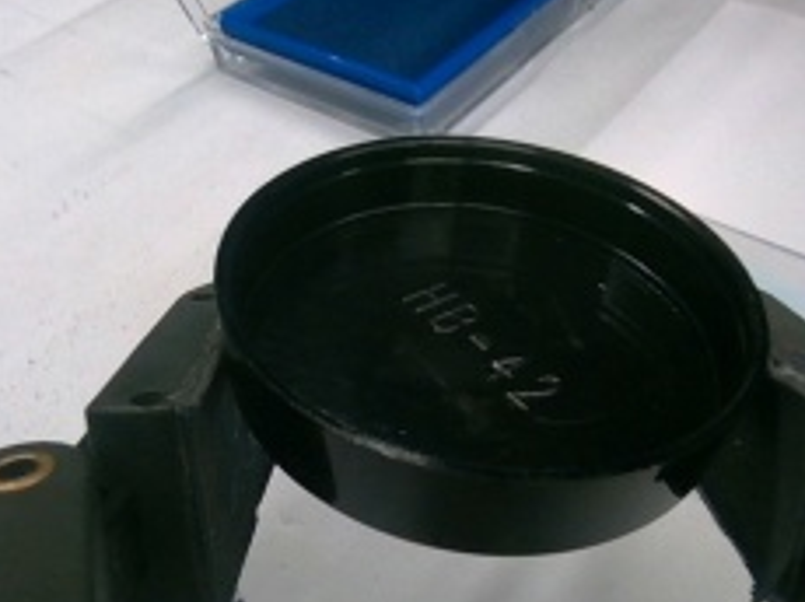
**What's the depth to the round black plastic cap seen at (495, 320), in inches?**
About 4.3 inches

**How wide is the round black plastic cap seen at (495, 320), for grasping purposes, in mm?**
About 63 millimeters

